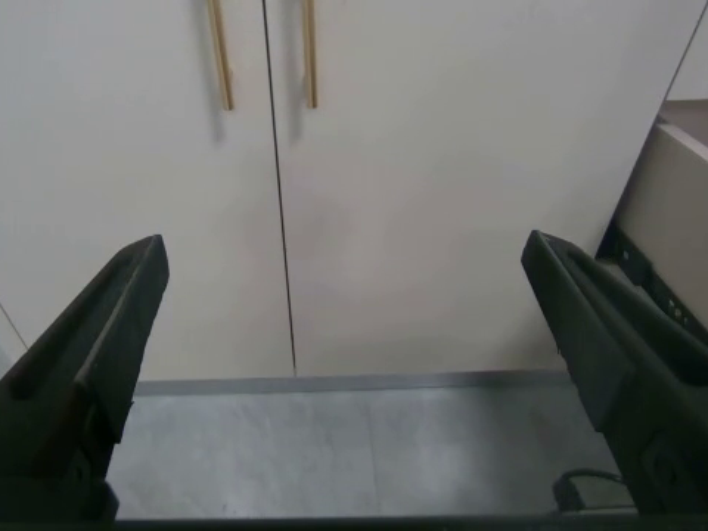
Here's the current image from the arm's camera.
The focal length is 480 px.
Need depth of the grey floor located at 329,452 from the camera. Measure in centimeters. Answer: 80.1 cm, roughly.
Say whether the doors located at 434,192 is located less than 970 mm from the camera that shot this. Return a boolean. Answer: True
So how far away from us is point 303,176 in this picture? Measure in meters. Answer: About 0.543 m from the camera.
